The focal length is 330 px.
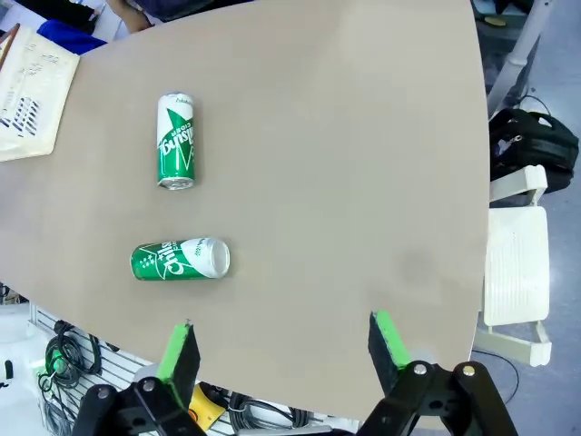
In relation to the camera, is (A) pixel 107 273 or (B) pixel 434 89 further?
(A) pixel 107 273

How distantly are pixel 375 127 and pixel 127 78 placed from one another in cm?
46.2

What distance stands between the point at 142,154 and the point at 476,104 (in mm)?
490

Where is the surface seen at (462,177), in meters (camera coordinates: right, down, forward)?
(0.198, -0.054, 0.339)

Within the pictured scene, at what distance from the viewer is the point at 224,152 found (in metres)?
0.435

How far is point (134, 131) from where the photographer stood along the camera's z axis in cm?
49.7

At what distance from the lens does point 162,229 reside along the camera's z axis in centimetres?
45.9

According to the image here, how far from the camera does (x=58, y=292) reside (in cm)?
53.8

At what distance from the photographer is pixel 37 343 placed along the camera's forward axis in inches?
27.47

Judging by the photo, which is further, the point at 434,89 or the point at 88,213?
the point at 88,213

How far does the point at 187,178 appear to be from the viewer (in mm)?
414

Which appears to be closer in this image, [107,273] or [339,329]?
[339,329]

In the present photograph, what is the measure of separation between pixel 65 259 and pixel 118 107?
310 mm

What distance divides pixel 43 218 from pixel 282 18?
2.058 ft

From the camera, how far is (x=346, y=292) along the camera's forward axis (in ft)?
1.213

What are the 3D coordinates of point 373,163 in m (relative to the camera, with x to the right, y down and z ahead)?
(0.098, -0.072, 0.373)

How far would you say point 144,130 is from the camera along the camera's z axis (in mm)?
489

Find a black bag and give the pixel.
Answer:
(533, 145)
